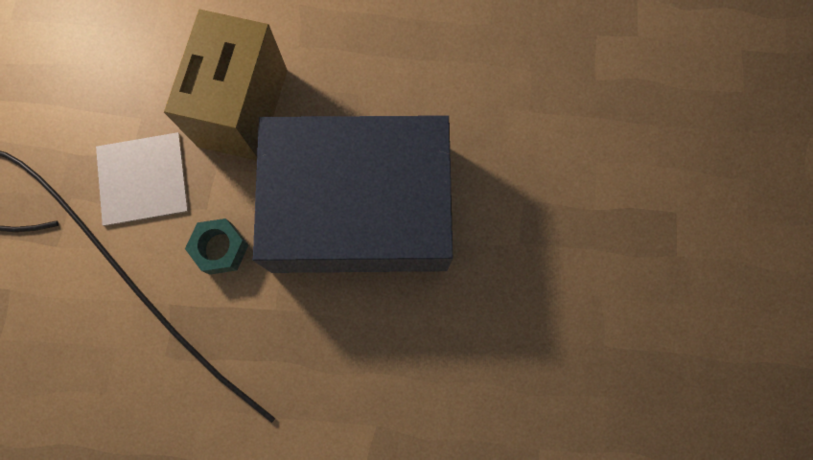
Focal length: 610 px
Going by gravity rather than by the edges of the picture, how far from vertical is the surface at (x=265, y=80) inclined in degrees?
0
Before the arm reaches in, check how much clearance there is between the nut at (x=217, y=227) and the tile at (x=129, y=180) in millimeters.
20
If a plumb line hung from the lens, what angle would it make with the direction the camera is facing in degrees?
12
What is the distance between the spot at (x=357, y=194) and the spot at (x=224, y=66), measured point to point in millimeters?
142
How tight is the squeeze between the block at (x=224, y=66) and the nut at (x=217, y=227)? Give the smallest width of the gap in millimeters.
56
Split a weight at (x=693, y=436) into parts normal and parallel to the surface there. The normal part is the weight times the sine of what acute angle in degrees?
90
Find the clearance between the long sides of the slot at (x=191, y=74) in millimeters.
9
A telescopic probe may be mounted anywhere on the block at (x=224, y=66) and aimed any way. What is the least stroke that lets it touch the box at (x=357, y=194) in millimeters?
10
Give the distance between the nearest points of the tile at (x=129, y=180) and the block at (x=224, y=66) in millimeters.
13
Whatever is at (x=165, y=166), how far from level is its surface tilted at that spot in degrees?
0
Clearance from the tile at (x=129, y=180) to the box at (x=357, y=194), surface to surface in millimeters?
69
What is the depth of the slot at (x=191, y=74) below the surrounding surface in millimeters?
6
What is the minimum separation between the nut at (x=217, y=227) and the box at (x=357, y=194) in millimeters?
19
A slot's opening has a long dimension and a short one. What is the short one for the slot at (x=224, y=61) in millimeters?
8
